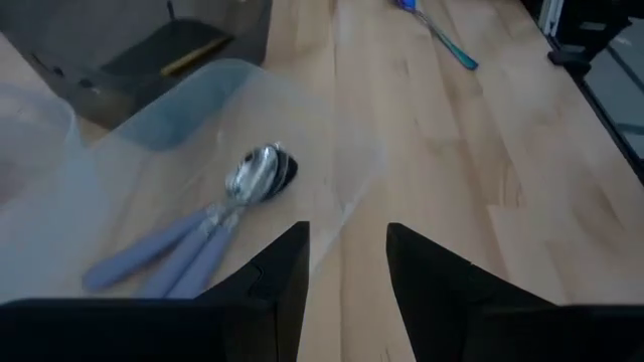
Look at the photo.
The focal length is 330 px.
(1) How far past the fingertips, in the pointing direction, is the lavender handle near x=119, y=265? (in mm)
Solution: Close to 82 mm.
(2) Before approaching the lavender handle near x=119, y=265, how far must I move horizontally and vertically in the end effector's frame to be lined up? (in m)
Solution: It's 0.143 m to the left and 0.066 m down.
